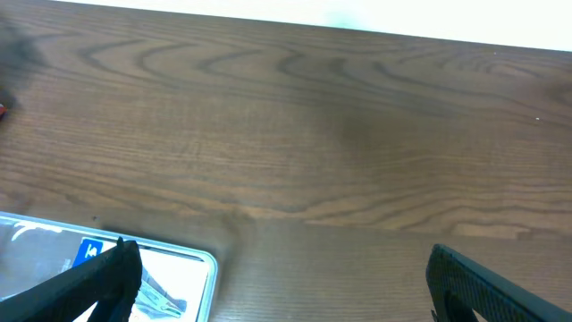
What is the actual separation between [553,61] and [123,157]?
0.76 meters

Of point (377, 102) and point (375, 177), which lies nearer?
point (375, 177)

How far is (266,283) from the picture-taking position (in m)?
0.40

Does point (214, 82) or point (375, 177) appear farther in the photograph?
point (214, 82)

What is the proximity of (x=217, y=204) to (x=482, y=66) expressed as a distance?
518 millimetres

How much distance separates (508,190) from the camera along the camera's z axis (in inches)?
17.91

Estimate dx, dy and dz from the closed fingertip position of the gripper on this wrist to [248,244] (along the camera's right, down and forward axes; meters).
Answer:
(-0.050, 0.086, 0.318)

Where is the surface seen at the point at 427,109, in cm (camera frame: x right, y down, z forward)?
(24.3, -8.5, 48.7)

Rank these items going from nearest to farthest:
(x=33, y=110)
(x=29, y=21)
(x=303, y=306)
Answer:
1. (x=303, y=306)
2. (x=33, y=110)
3. (x=29, y=21)

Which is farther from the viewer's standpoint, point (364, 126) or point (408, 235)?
point (364, 126)

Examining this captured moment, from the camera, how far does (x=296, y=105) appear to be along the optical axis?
0.48 meters

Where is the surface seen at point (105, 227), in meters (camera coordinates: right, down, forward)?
(-0.253, 0.097, 0.410)

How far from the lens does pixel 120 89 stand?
46.9 centimetres

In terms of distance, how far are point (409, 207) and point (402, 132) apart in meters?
0.12

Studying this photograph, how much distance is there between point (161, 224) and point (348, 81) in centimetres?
37.3

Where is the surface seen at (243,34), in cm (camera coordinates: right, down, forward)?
(-7.0, -22.1, 51.0)

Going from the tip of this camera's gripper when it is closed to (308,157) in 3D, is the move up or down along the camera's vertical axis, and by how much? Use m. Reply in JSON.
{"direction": "up", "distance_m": 0.038}

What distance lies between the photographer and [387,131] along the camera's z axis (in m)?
0.47

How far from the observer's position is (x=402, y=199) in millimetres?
443

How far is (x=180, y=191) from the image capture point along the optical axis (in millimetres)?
429

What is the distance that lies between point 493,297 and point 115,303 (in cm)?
9.9

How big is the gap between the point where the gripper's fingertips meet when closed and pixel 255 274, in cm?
33.4

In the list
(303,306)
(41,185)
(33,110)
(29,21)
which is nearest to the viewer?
(303,306)

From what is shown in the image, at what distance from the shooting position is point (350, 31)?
0.52 meters

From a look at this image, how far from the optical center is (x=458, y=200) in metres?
0.45

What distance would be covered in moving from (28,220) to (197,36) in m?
0.38

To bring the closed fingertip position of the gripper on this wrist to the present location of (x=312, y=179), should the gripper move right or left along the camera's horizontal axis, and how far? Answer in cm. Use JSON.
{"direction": "right", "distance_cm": 4.4}
